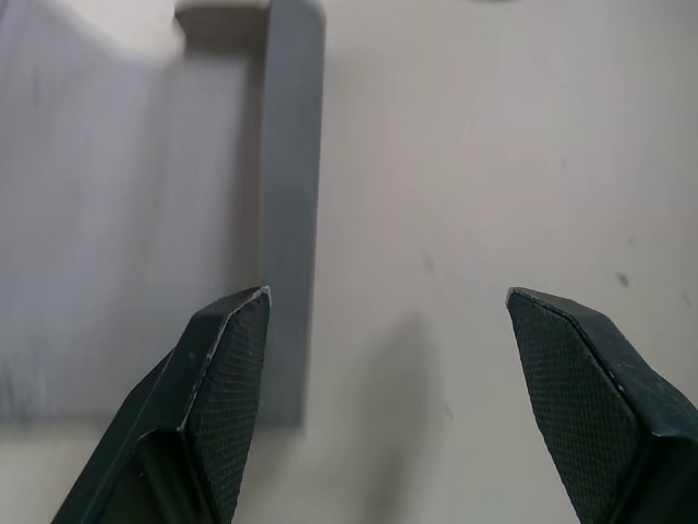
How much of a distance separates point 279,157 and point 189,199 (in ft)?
0.154

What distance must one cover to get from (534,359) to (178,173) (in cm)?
13.6

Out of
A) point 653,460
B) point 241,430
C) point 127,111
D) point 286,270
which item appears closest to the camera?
point 653,460

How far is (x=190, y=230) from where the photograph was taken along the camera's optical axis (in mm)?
150

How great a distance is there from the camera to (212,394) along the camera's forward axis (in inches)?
2.59

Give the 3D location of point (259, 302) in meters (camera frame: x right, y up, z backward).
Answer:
(-0.020, -0.009, -0.097)

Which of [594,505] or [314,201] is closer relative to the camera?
[594,505]

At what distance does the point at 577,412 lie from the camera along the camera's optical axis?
0.234 ft

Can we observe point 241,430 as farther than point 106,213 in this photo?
No

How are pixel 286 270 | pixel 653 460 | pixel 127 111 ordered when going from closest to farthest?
pixel 653 460, pixel 286 270, pixel 127 111

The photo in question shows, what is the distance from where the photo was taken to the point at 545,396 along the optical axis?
0.084 metres

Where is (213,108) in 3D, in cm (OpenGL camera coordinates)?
(-5.4, 6.1, -16.9)

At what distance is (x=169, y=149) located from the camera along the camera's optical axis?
165mm

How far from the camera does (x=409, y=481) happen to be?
0.383 feet

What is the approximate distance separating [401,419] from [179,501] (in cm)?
7.5

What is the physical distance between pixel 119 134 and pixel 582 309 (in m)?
0.173

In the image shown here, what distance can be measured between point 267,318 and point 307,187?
45 mm

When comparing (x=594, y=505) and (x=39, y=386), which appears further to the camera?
(x=39, y=386)

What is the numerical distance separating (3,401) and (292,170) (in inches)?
4.46

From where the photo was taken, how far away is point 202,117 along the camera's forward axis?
0.168 meters

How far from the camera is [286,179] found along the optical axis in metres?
0.126

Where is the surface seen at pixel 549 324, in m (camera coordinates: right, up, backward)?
(0.038, -0.012, -0.082)

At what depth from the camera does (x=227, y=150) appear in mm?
161
